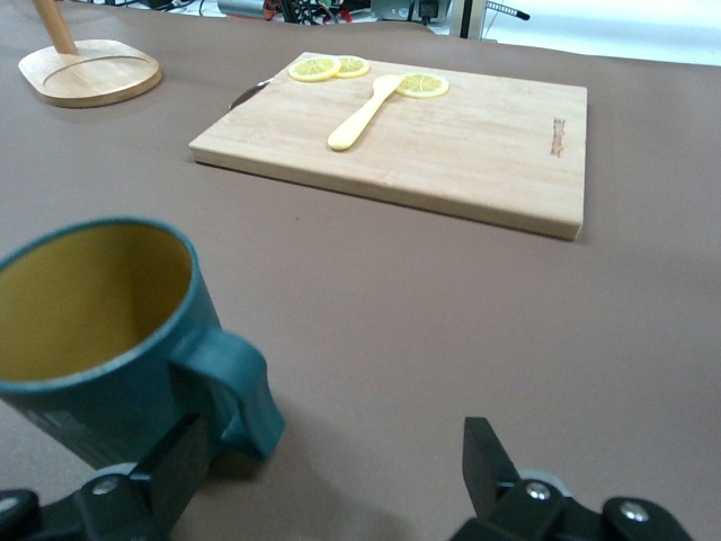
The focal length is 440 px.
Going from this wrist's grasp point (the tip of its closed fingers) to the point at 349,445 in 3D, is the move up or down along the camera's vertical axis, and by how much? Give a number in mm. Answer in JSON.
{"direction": "down", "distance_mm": 21}

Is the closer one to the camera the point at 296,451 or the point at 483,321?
the point at 296,451

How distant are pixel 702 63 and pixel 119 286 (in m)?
0.707

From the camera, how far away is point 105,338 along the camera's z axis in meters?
0.211

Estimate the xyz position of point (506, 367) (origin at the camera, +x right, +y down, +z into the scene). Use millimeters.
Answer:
(79, 51, 242)

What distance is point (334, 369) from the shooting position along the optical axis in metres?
0.243

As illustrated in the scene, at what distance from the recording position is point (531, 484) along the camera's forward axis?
0.109 metres

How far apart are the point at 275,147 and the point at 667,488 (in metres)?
0.351

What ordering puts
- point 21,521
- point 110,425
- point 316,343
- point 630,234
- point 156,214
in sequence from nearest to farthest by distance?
1. point 21,521
2. point 110,425
3. point 316,343
4. point 630,234
5. point 156,214

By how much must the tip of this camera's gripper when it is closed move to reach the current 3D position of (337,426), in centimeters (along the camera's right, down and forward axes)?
(-0.3, 1.4, 5.5)

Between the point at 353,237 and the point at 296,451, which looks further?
the point at 353,237

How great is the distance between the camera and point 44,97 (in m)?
0.487

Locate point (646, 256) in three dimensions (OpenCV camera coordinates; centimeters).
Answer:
(19.6, -1.3, 30.1)

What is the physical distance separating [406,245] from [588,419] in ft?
0.516

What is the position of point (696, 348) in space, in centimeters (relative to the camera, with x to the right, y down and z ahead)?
(19.1, 4.2, 24.8)

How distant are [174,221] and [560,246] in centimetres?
28.9

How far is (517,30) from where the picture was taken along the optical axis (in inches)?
26.25

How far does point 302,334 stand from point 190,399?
4.08 inches

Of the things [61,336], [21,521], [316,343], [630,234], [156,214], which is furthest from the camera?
[156,214]

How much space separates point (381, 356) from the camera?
0.248 m

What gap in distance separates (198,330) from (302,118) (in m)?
0.310

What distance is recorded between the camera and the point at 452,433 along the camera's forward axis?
0.709ft

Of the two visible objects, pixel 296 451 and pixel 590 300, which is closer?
pixel 296 451

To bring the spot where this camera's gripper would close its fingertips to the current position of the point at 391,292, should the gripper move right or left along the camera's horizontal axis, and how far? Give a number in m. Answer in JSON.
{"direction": "right", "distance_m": 0.028}

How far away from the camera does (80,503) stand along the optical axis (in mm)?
100

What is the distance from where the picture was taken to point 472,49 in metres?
0.532

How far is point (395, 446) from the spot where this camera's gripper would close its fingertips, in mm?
58
